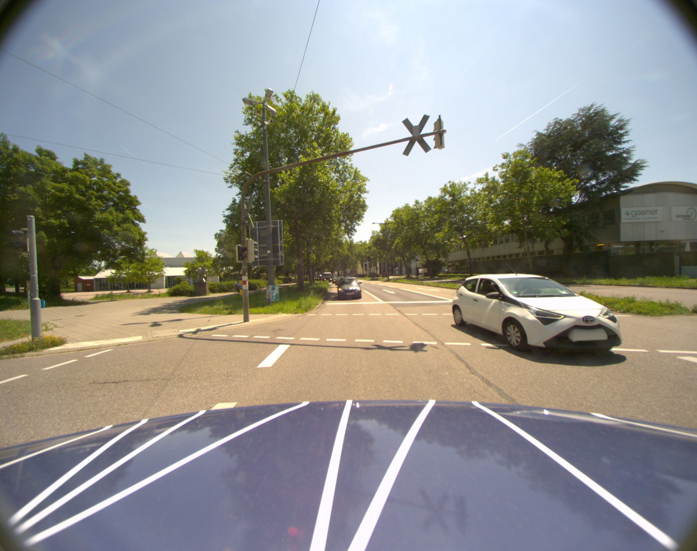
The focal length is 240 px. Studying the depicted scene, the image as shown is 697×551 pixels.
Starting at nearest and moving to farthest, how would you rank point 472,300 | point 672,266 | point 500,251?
point 472,300 → point 672,266 → point 500,251

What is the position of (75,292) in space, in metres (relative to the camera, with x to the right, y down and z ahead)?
(-73.31, 3.84, 65.34)

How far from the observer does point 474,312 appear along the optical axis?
597cm

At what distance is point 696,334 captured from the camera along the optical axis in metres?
5.90

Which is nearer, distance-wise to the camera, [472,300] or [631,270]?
[472,300]

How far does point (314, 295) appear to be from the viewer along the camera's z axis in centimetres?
1814

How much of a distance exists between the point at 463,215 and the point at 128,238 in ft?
115

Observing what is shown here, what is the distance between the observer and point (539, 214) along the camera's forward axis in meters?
22.5

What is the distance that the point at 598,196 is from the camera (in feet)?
76.2

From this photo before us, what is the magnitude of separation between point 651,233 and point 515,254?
15.8 m

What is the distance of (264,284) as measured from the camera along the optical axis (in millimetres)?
37083

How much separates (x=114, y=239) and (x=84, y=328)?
66.1 ft

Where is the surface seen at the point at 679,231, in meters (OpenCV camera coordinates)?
(34.06, -4.85, 25.27)

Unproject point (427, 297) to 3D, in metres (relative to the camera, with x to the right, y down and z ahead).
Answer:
(5.26, 1.27, 16.54)

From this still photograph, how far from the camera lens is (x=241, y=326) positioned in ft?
29.1

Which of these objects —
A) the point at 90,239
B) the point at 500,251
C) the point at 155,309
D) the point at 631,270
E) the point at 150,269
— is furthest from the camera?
the point at 150,269

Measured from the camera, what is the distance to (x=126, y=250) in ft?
82.2

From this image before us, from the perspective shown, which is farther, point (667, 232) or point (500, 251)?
point (500, 251)

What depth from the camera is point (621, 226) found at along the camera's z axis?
25.1m

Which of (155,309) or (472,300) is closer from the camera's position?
(472,300)

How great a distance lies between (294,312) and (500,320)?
862 centimetres

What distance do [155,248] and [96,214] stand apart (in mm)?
43494

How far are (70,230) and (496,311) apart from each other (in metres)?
27.7
